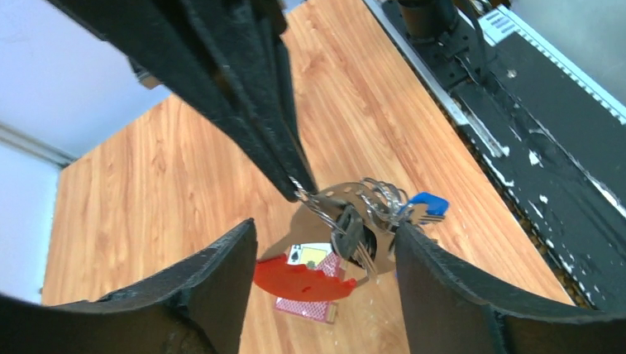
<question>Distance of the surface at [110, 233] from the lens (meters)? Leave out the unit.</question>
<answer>0.613</answer>
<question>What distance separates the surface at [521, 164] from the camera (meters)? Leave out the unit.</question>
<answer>0.348</answer>
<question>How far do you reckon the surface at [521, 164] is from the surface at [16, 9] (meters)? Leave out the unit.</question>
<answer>0.775</answer>
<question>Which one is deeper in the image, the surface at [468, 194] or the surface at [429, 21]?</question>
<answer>surface at [429, 21]</answer>
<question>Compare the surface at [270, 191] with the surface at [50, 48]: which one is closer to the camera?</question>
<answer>surface at [270, 191]</answer>
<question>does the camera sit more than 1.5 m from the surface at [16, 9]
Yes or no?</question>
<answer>no</answer>
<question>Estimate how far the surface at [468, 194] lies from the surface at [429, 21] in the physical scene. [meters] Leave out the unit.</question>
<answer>0.221</answer>
